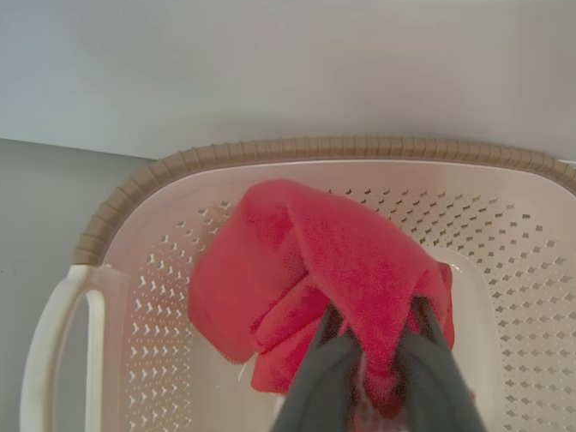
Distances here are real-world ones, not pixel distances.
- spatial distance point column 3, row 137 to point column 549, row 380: 42.4 cm
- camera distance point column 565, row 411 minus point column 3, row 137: -15.0 cm
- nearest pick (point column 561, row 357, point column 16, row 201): Point column 561, row 357
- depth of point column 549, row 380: 22.4 cm
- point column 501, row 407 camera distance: 25.0 cm
